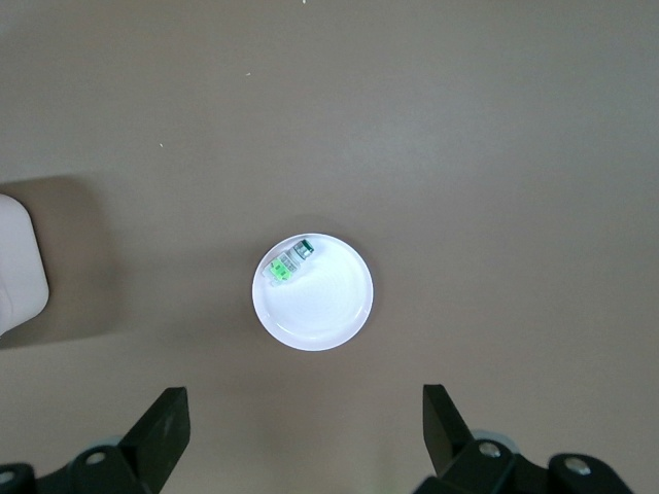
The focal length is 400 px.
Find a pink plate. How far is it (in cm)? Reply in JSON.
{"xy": [330, 310], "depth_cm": 62.8}
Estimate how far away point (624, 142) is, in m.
0.588
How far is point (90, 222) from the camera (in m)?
0.614
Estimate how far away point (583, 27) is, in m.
0.565
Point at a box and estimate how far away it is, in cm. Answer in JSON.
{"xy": [16, 268], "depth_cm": 55.5}
